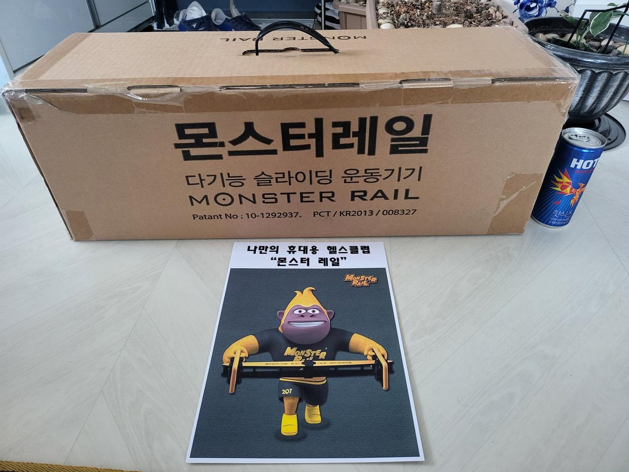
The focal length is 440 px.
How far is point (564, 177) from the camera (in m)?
0.576
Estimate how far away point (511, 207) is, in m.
0.588
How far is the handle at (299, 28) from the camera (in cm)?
55.6
